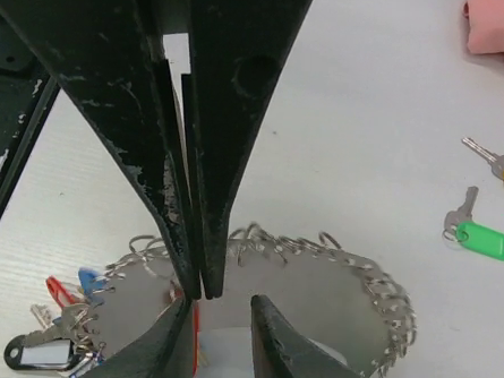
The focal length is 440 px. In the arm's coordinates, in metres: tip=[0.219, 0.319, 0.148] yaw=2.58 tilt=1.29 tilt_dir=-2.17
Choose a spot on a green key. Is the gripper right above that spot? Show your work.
Green key: pixel (481, 240)
Where the gripper would land: (223, 303)
Offset right in the image ≈ 0.212 m
Offset up in the image ≈ 0.095 m
Image right, in the arm's axes = (cos(yaw), sin(yaw)) = (cos(2.58), sin(2.58)) = (-0.846, 0.533)
Image up, in the arm's axes = (-sin(yaw), cos(yaw)) = (-0.533, -0.846)
Move = offset right · image right + offset up · image up = 0.212 · (-0.846, 0.533) + 0.095 · (-0.533, -0.846) = (-0.230, 0.033) m
Target = tip + move = (0.219, 0.319) + (-0.230, 0.033) = (-0.011, 0.352) m
Distance to move = √((-0.230)² + 0.033²) = 0.232 m
Lined up (within 0.02 m)? 0.232 ≥ 0.02, so no
